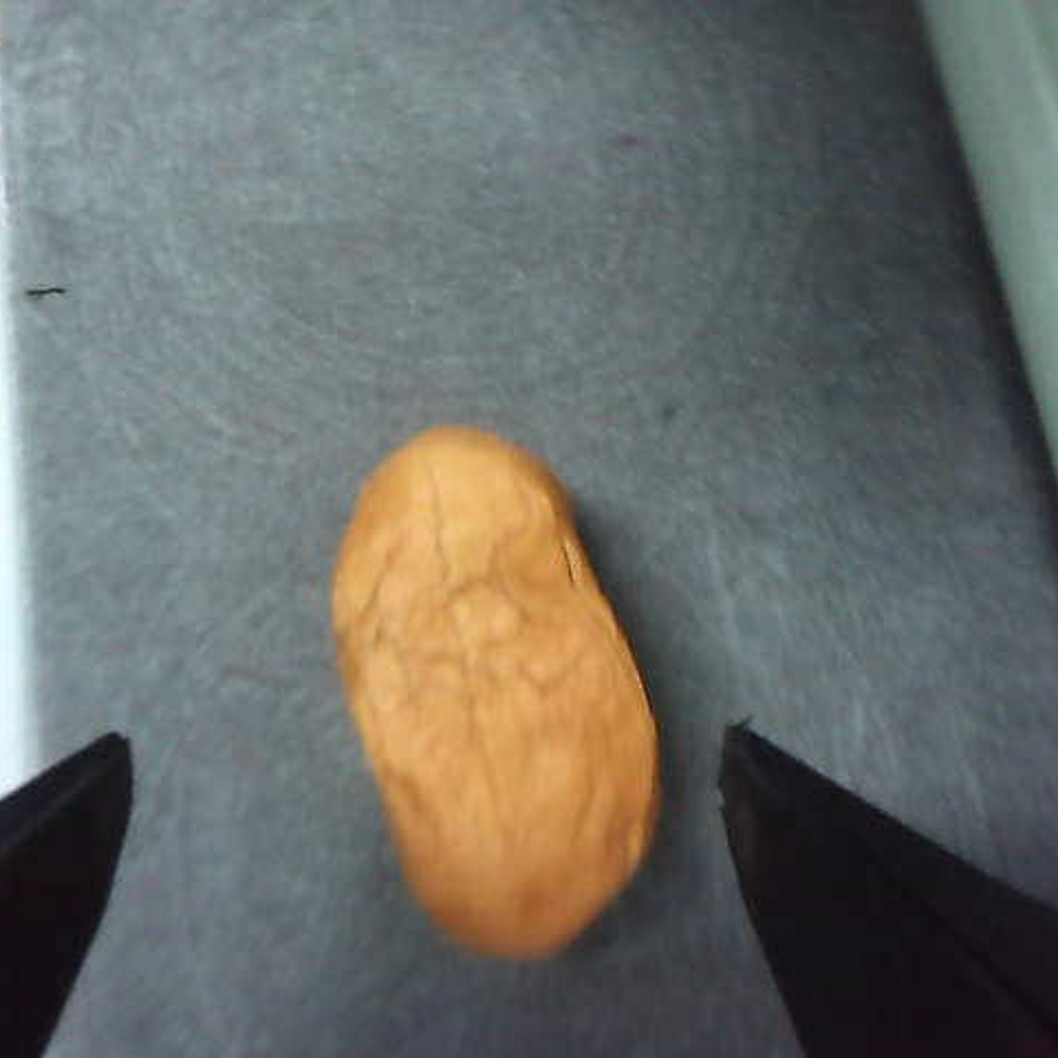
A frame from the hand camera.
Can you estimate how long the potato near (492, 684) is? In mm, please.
87mm.
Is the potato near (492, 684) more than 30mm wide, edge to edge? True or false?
true
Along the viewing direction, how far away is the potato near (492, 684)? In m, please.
Estimated at 0.156m.
